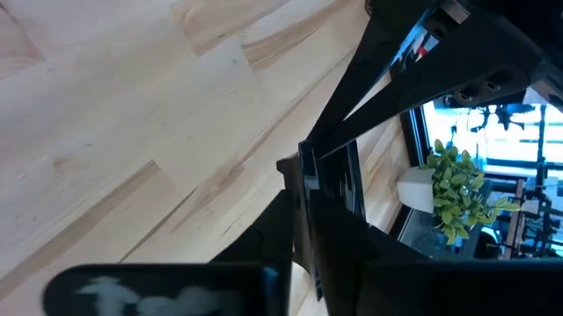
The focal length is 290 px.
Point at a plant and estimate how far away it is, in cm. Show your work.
Position in the image: (462, 209)
Edge pixels: (435, 215), (481, 171)
Span in pixels = sqrt((481 - 435)**2 + (215 - 171)**2) = 64 px
Actual span ~ 10.5 cm
Depth = focal length * actual span / span in pixels = 290 * 10.5 / 64 = 47.6 cm
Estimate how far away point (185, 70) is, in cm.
23.1
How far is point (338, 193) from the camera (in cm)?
13.4
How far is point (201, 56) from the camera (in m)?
0.241
